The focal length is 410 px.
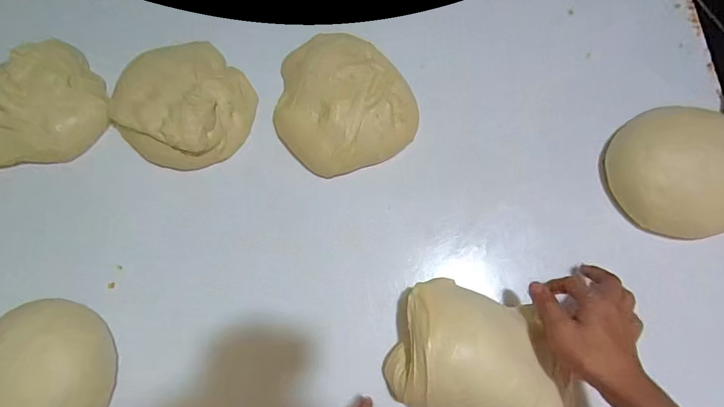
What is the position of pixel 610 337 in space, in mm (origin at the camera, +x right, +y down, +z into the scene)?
(243, 132, 399)

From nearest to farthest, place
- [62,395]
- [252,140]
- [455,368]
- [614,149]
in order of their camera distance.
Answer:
[455,368] → [62,395] → [614,149] → [252,140]

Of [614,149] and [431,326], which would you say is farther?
[614,149]

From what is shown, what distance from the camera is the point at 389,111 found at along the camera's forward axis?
0.560m

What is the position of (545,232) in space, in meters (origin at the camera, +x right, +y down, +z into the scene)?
(0.250, 0.040, 0.555)

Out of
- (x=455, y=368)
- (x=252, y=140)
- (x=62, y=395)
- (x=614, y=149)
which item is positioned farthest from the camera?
(x=252, y=140)

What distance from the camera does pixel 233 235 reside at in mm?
801

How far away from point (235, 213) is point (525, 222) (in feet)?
1.744

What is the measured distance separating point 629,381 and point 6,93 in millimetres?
840

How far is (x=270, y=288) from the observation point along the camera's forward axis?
2.663 feet

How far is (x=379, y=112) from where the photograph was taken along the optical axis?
55.5cm

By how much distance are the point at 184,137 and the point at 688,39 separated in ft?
2.459

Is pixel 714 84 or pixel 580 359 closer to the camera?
pixel 580 359

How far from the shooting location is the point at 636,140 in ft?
1.761

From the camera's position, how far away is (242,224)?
0.805m

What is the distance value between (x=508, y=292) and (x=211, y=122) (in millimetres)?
465

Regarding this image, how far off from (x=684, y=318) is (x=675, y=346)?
0.040 meters

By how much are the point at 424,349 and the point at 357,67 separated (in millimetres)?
377

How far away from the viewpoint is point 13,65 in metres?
0.580

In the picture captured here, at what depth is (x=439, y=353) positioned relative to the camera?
0.441 m

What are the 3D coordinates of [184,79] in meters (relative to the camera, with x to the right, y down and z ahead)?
(-0.249, -0.174, 0.573)

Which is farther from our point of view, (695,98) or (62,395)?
(695,98)

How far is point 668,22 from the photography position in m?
0.626
